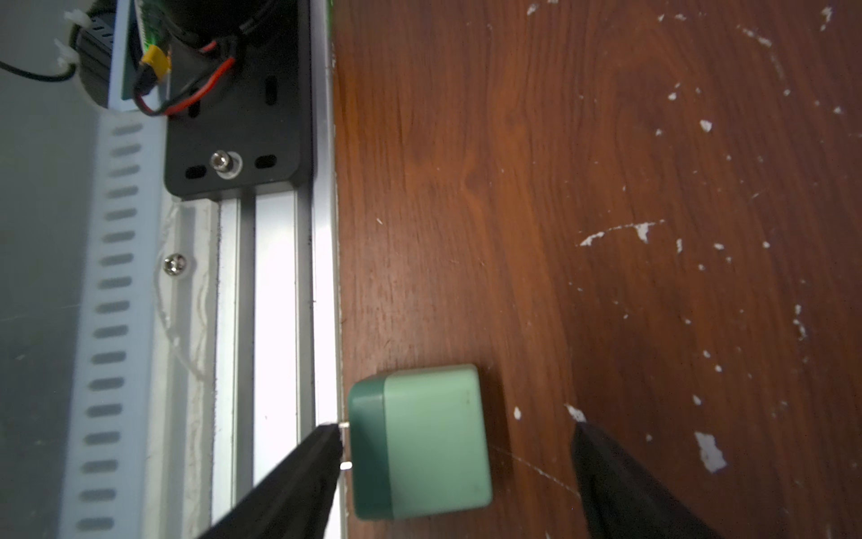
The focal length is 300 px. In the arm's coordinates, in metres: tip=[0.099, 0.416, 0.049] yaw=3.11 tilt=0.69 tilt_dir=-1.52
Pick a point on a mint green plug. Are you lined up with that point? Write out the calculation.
Mint green plug: at (429, 443)
Where the gripper would land if lowered straight down: (456, 442)
Offset right in the image: about -0.008 m
Offset up in the image: about 0.000 m
Image right, in the arm's axes = (cos(yaw), sin(yaw)) = (cos(3.11), sin(3.11)) = (-1.000, 0.032)
Image up, in the arm's axes = (-sin(yaw), cos(yaw)) = (-0.032, -1.000)
Move = offset right * image right + offset up * image up = -0.008 * (-1.000, 0.032) + 0.000 * (-0.032, -1.000) = (0.008, 0.000) m
New position = tip + move = (0.099, 0.416) + (0.008, 0.000) = (0.107, 0.416) m
Distance to move = sqrt(0.008^2 + 0.000^2) = 0.008 m
Lined up (within 0.02 m)? 0.008 < 0.02, so yes
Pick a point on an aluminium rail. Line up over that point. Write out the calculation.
Aluminium rail: at (275, 279)
Where the gripper would land if lowered straight down: (456, 442)
Offset right in the image: about -0.086 m
Offset up in the image: about 0.056 m
Image right, in the arm's axes = (cos(yaw), sin(yaw)) = (cos(3.11), sin(3.11)) = (-1.000, 0.032)
Image up, in the arm's axes = (-sin(yaw), cos(yaw)) = (-0.032, -1.000)
Move = offset right * image right + offset up * image up = -0.086 * (-1.000, 0.032) + 0.056 * (-0.032, -1.000) = (0.084, -0.059) m
New position = tip + move = (0.099, 0.416) + (0.084, -0.059) = (0.183, 0.357) m
Distance to move = sqrt(0.084^2 + (-0.059)^2) = 0.103 m
Lined up to begin with (within 0.02 m)? 0.103 >= 0.02, so no
